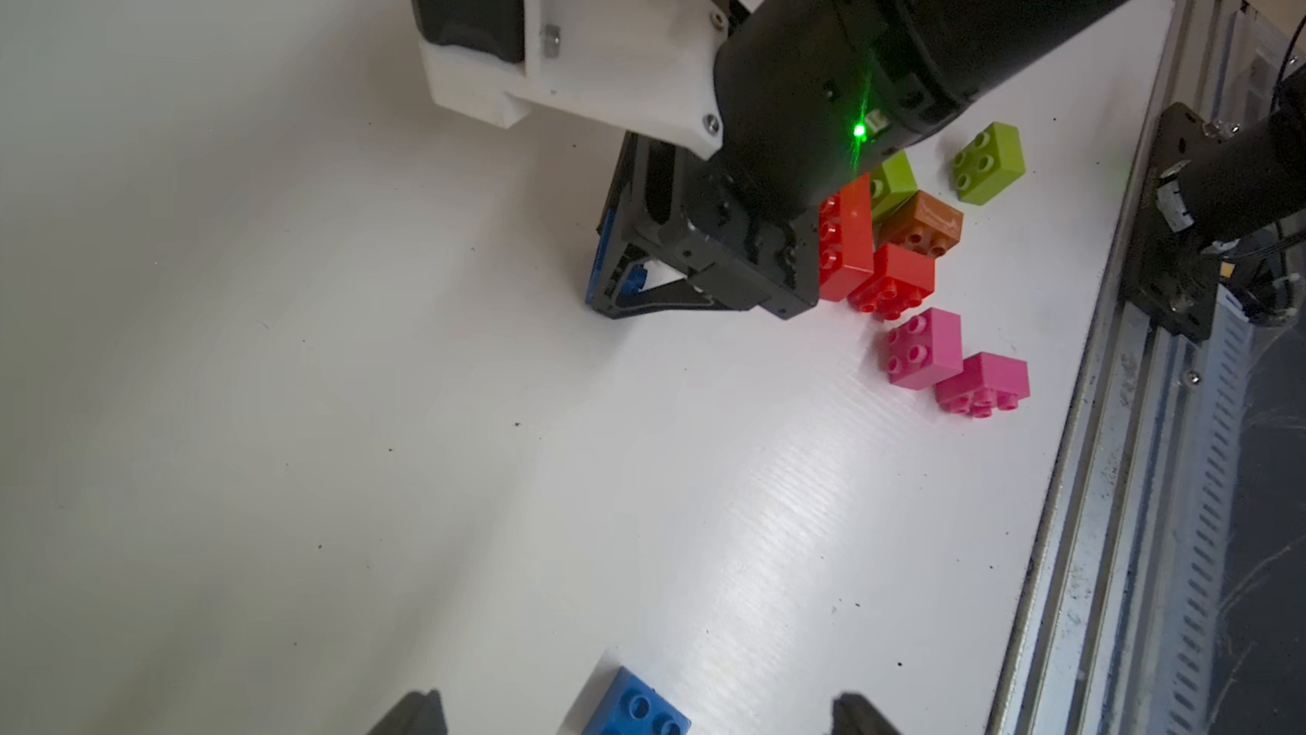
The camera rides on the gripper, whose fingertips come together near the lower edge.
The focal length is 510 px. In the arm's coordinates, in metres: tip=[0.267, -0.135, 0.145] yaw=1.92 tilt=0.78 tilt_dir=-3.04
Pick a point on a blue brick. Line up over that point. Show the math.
Blue brick: pixel (635, 732)
Where the gripper would land: (565, 645)
Error right in the image ≈ 0.028 m
Error up in the image ≈ -0.031 m
Image right, in the arm's axes = (cos(yaw), sin(yaw)) = (cos(1.92), sin(1.92)) = (-0.342, 0.940)
Image up, in the arm's axes = (-sin(yaw), cos(yaw)) = (-0.940, -0.342)
Move = error right · image right + error up · image up = 0.028 · (-0.342, 0.940) + (-0.031) · (-0.940, -0.342) = (0.020, 0.037) m
New position = tip + move = (0.267, -0.135) + (0.020, 0.037) = (0.287, -0.098) m
Distance to move = √(0.020² + 0.037²) = 0.042 m
Lined up before the move (within 0.02 m)? 0.042 ≥ 0.02, so no
